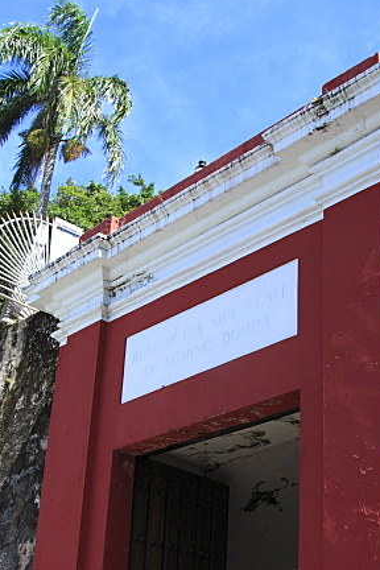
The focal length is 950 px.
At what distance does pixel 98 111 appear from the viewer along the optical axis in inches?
707

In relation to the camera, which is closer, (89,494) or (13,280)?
(89,494)

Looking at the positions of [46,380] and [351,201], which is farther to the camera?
[46,380]

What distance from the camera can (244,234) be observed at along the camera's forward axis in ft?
24.4

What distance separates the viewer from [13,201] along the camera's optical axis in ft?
68.1

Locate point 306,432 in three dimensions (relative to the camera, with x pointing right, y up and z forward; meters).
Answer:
(0.77, -0.96, 6.15)

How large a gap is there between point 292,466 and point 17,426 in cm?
318

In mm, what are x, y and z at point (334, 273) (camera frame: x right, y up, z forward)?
(967, 74, 6349)

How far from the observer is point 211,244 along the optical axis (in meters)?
7.76

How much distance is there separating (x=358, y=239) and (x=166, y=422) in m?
2.29

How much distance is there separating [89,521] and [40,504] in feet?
3.56

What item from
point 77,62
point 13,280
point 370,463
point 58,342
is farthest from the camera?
point 77,62

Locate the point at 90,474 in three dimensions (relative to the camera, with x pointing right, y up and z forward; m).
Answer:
(-0.86, -1.63, 8.14)

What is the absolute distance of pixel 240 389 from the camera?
6.91 m

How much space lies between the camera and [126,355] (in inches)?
331

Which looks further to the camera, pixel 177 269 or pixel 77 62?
pixel 77 62

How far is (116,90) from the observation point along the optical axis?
1827cm

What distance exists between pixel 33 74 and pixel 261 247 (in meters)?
11.8

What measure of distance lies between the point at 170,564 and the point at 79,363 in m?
2.02

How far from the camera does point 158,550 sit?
8.10 metres

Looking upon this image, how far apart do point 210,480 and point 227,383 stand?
6.56 feet

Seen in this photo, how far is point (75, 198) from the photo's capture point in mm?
21989

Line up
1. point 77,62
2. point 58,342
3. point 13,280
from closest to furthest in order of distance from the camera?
point 58,342 < point 13,280 < point 77,62
